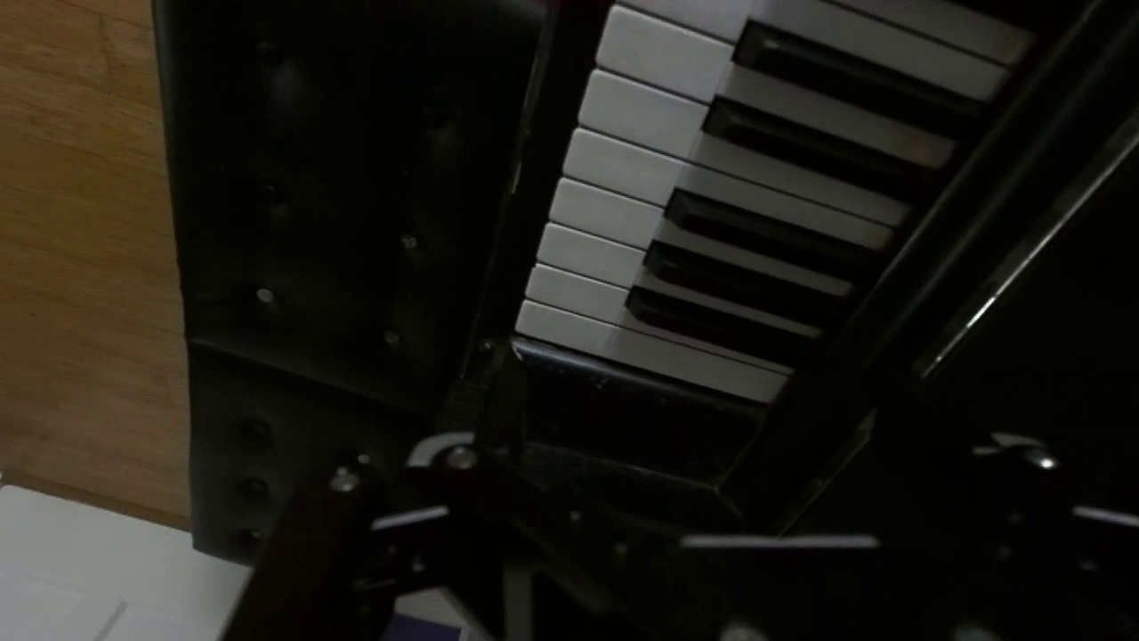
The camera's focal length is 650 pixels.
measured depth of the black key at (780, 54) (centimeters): 23.2
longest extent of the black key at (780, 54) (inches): 3.8
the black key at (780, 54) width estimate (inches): 0.6
